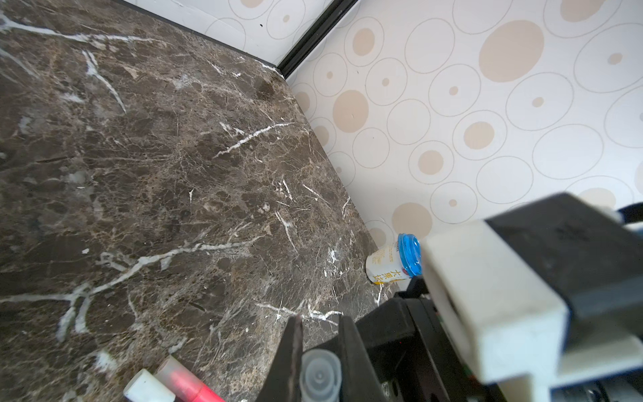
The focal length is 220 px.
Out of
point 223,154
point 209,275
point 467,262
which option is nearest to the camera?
point 467,262

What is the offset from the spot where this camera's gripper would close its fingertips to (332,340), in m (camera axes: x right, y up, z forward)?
(0.005, 0.006, -0.018)

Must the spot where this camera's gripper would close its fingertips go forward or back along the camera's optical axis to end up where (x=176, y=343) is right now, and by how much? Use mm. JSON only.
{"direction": "forward", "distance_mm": 97}

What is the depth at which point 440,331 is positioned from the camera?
11.6 cm

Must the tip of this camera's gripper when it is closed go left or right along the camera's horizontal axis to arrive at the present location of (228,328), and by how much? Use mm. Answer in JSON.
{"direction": "left", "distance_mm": 92}

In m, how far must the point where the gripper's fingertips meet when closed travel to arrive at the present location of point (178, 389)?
0.159

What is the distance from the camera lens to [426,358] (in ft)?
0.356

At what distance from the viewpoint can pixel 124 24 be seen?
0.949 feet

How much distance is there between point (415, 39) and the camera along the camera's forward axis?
0.527 metres

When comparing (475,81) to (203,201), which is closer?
(203,201)

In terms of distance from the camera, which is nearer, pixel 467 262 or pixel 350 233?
pixel 467 262

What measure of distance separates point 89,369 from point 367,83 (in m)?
0.659

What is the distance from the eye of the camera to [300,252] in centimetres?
36.3

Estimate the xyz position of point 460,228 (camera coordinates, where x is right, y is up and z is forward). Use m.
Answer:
(0.046, -0.008, 0.072)

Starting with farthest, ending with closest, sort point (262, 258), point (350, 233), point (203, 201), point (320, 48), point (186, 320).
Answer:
point (320, 48) > point (350, 233) > point (262, 258) > point (203, 201) > point (186, 320)

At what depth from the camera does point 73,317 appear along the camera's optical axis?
0.155 m

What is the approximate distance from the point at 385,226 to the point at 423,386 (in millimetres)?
571

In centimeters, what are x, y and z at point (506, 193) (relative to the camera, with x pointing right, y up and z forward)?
(43.7, 1.6, 52.1)

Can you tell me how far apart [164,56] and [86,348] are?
334 mm

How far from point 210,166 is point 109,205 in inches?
4.65

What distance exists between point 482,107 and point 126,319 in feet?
2.217

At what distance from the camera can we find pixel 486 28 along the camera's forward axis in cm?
47.1

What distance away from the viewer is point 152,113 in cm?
26.6

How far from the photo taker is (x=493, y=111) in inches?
19.58

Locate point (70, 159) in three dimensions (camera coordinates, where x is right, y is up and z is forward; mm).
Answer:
(-210, 33, 190)

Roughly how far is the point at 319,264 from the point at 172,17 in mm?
474

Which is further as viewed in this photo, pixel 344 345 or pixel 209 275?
pixel 209 275
